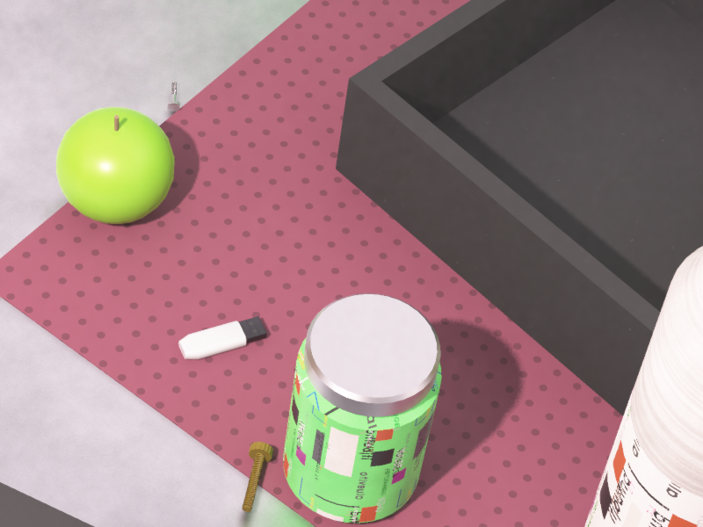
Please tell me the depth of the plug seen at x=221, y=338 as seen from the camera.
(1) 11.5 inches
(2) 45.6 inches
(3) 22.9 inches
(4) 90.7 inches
(2)
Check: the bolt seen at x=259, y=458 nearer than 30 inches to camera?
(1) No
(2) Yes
(1)
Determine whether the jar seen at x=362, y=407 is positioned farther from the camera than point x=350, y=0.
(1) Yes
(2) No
(2)
